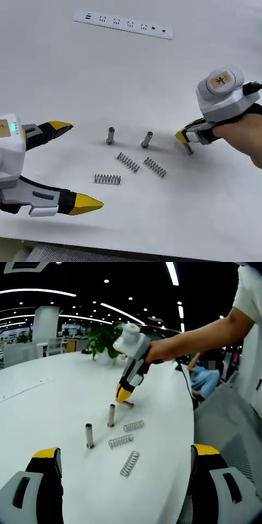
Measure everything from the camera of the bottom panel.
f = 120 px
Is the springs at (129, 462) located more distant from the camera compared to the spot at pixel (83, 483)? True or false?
true
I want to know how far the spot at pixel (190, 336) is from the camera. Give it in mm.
roughly 229 millimeters
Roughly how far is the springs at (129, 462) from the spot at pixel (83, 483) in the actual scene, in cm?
roughly 9.5 centimeters
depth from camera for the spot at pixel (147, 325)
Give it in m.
roughly 5.141 meters
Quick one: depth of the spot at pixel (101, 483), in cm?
roughly 14.2 centimeters
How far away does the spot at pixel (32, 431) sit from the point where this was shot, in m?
roughly 0.185 meters
